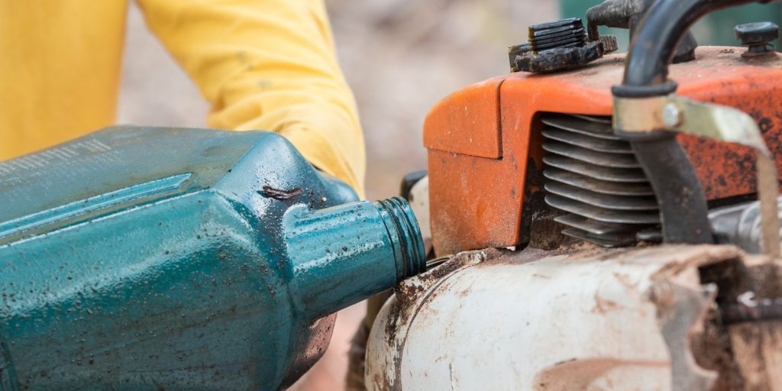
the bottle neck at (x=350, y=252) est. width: 4.7 centimetres
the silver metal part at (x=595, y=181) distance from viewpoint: 57.9 centimetres
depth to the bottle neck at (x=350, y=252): 61.4 centimetres
